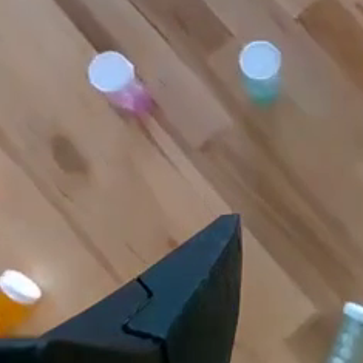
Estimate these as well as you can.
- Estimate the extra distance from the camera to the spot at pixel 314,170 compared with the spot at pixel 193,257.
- 27.5 centimeters
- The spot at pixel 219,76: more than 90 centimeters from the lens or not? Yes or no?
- no
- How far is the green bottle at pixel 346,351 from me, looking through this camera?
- 34.1 centimeters
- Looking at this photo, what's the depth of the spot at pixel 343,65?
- 36.5 centimeters
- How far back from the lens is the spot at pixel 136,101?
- 38.2 centimeters
